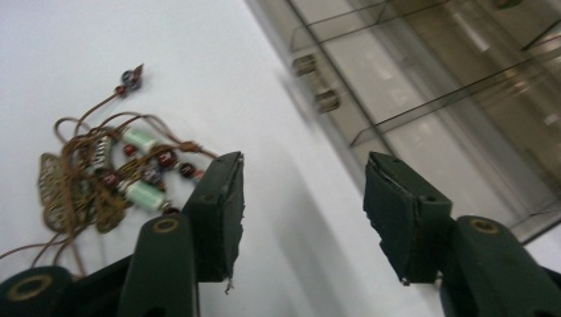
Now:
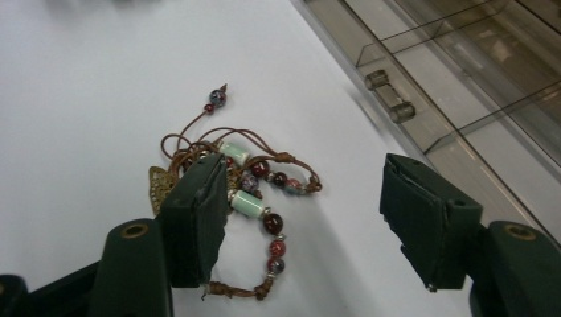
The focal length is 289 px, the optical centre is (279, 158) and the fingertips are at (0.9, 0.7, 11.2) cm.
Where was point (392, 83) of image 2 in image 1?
[321, 70]
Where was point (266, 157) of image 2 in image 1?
[172, 146]
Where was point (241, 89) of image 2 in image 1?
[162, 70]
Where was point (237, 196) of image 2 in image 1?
[133, 187]
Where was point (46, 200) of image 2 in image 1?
out of view
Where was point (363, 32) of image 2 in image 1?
[291, 14]
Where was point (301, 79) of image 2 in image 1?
[228, 62]
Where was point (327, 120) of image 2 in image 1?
[251, 108]
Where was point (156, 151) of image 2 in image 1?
[51, 136]
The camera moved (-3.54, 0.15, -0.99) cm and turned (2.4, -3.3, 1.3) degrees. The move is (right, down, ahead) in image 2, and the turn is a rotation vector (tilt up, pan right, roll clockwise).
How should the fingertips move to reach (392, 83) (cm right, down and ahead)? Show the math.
Match in image 1: (321, 70)
Lens distortion: small
Corrected for the turn = (321, 70) rotated by (-2.4, 3.3, -1.3) degrees = (336, 81)
Parallax in x = 336 − 392 = -56 px
Pixels from centre = 336 − 279 = 57 px
Depth = (focal length × move right − pixels from centre × move ahead) ÷ parallax = (289 × (-3.54) − 57 × (-0.99)) ÷ (-56) = (-1023.06 − (-56.43)) ÷ (-56) = -966.63 ÷ (-56) = 17.3 cm
Right of the camera = (x − centre x) × depth ÷ focal length = (392 − 279) × 17.3 ÷ 289 = 6.8 cm
Down from the camera = (y − centre y) × depth ÷ focal length = (83 − 158) × 17.3 ÷ 289 = -4.5 cm
Offset = (right, down, depth) − fingertips = (6.8, -4.5, 17.3) − (0.9, 0.7, 11.2) = (5.9, -5.2, 6.1) cm
Would the fingertips close on that exact spot? no
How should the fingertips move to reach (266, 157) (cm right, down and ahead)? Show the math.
Match in image 1: (172, 146)
Lens distortion: small
Corrected for the turn = (172, 146) rotated by (-2.4, 3.3, -1.3) degrees = (191, 160)
Parallax in x = 191 − 266 = -75 px
Pixels from centre = 191 − 279 = -88 px
Depth = (focal length × move right − pixels from centre × move ahead) ÷ parallax = (289 × (-3.54) − (-88) × (-0.99)) ÷ (-75) = (-1023.06 − 87.12) ÷ (-75) = -1110.18 ÷ (-75) = 14.8 cm
Right of the camera = (x − centre x) × depth ÷ focal length = (266 − 279) × 14.8 ÷ 289 = -0.7 cm
Down from the camera = (y − centre y) × depth ÷ focal length = (157 − 158) × 14.8 ÷ 289 = -0.1 cm
Offset = (right, down, depth) − fingertips = (-0.7, -0.1, 14.8) − (0.9, 0.7, 11.2) = (-1.6, -0.8, 3.6) cm
Would the fingertips close on that exact spot? no
